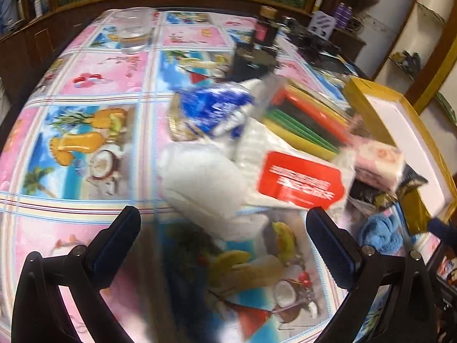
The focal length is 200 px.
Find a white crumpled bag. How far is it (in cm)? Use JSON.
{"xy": [205, 183], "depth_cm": 14.6}
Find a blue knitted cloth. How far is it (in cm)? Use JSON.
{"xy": [382, 231], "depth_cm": 12.7}
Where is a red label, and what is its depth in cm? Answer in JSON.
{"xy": [301, 179], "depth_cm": 15.2}
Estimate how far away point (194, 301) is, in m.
0.113
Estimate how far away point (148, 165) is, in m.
0.177
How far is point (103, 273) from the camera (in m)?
0.058
